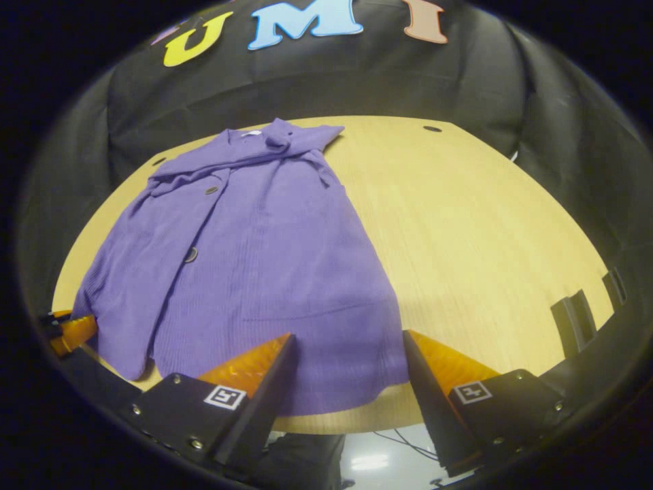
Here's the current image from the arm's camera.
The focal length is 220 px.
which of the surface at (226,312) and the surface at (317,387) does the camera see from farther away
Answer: The surface at (226,312)
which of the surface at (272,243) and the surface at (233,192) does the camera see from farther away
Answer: The surface at (233,192)
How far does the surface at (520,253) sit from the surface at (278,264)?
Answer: 25.8 centimetres
